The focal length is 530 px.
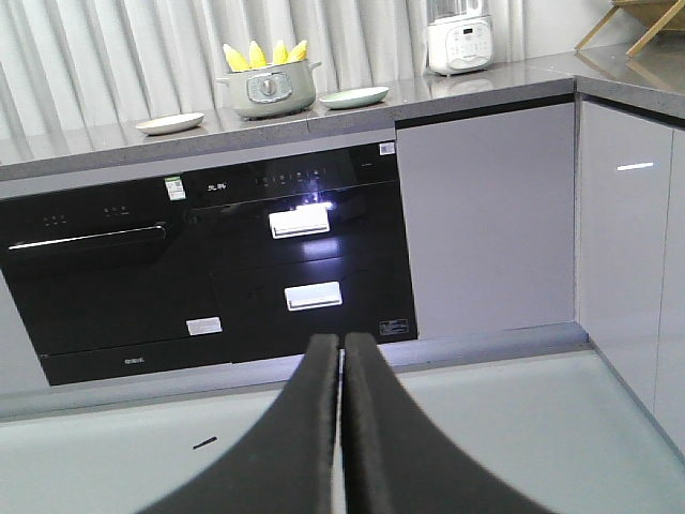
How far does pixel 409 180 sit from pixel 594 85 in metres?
0.491

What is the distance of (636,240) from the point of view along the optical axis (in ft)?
3.787

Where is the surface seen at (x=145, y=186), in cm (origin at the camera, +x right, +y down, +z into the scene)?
(-53.8, -14.8, 145.8)

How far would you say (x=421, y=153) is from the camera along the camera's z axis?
1.416 m

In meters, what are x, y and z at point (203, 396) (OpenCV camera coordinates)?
(-0.441, 0.497, 1.706)

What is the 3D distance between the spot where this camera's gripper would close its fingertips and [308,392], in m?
0.032

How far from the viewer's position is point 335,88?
6.438 feet

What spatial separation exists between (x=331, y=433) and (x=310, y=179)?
1386 mm

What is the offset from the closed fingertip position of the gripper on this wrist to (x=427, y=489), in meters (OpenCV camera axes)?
(0.010, -0.001, -0.057)

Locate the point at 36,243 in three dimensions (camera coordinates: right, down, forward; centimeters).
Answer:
(-85.8, 0.7, 150.9)

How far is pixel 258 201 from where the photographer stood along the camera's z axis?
1473 mm

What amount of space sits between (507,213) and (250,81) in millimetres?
787

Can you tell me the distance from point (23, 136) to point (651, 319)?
2169 millimetres

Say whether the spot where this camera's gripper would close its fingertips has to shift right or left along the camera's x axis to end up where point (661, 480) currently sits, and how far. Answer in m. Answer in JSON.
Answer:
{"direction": "right", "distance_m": 0.691}

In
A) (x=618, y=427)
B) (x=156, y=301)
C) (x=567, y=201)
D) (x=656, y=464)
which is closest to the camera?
(x=656, y=464)

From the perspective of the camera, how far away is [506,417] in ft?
4.644

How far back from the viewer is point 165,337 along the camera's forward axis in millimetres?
1636

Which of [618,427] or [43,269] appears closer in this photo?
[618,427]

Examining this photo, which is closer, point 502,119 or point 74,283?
point 502,119

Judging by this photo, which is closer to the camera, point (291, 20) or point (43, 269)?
point (43, 269)

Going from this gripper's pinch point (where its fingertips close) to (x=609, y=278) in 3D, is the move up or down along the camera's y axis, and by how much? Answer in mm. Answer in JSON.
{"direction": "down", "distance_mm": 63}

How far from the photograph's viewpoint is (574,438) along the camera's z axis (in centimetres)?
131.0

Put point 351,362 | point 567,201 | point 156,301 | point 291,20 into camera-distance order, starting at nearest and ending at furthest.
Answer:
point 351,362, point 567,201, point 156,301, point 291,20

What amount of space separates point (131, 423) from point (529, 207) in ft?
4.395

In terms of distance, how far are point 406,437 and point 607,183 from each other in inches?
52.51

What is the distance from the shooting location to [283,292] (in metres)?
1.581

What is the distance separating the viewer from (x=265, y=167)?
1.436m
